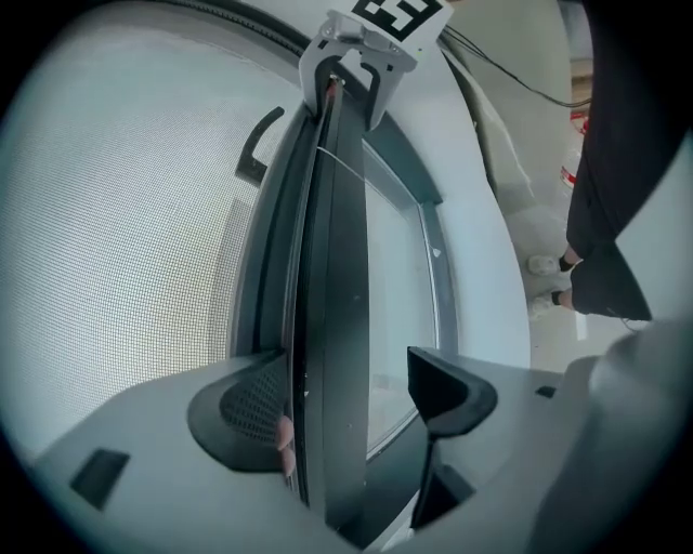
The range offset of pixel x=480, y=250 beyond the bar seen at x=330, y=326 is 47 centimetres.
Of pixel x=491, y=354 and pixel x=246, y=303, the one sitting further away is pixel x=491, y=354.
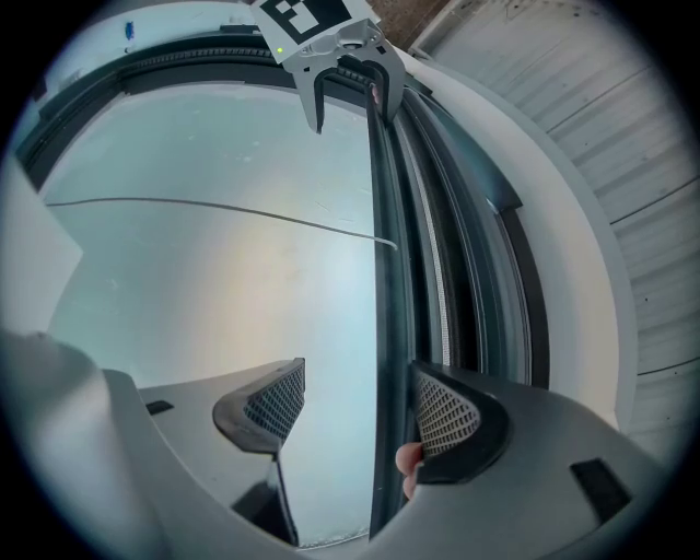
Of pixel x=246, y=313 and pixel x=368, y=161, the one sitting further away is pixel x=368, y=161.
